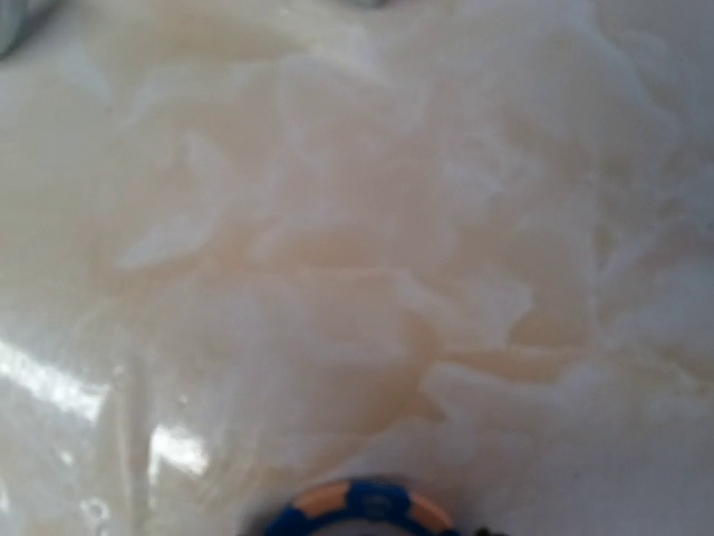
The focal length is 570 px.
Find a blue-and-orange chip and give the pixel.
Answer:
(357, 505)

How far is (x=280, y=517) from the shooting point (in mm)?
94

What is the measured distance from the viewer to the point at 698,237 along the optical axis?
0.308ft

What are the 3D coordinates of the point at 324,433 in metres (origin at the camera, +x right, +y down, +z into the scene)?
(-0.005, 0.028, 0.095)

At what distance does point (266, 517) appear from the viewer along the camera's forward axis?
9.6cm

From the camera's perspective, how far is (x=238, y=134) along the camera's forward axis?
92mm

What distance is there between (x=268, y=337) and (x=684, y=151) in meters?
0.08

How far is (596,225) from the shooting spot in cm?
9.4

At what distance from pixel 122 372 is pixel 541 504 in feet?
0.26

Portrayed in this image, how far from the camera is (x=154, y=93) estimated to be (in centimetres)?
9.2

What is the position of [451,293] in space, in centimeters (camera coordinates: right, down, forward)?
(1.7, 0.4, 9.4)

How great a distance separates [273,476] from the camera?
0.10m

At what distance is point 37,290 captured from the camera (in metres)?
0.09

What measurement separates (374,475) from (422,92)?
0.07 metres

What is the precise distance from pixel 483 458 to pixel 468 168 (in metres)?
0.05
